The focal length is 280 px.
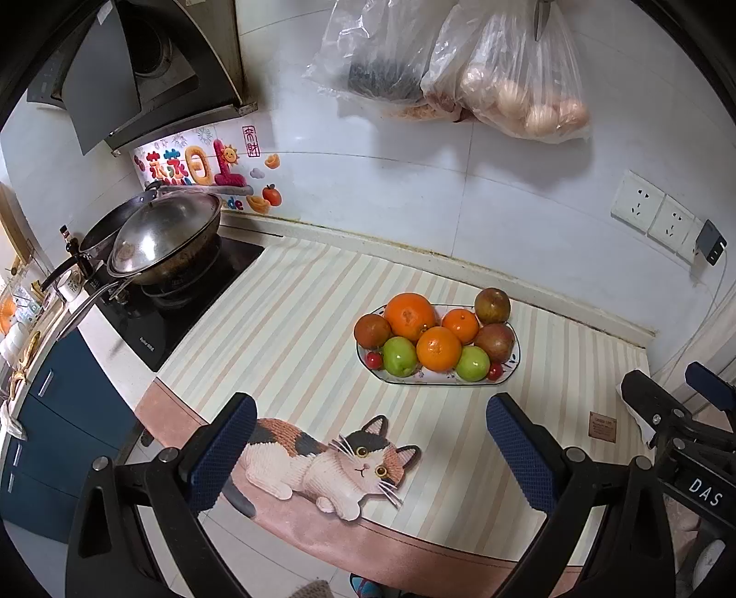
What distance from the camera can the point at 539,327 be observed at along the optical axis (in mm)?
486

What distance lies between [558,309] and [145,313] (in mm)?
950

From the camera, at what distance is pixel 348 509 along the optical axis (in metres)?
0.31

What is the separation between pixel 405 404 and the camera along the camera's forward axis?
15.99 inches

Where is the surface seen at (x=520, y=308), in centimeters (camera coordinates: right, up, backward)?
(30.7, 0.6, -51.7)

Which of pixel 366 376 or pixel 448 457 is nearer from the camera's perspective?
pixel 448 457

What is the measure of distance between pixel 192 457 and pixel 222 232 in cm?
81.6

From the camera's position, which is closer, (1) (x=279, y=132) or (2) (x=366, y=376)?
(2) (x=366, y=376)

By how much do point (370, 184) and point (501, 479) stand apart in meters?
0.55

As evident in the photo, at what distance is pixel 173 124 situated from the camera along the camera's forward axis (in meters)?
0.42

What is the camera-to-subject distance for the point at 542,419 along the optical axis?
36.9 centimetres

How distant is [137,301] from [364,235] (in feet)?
2.04

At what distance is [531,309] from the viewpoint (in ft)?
1.69

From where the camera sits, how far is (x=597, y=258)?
0.39m

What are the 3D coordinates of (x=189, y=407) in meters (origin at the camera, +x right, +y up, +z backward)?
(-0.312, -0.166, -0.398)

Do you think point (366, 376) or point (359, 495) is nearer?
point (359, 495)

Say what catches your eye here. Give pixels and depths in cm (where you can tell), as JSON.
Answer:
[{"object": "small brown label", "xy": [603, 427]}, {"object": "domed metal lid", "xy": [161, 238], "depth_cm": 44.0}, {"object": "worktop", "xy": [295, 330], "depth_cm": 50.1}]

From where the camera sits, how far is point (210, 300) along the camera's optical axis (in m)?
0.56
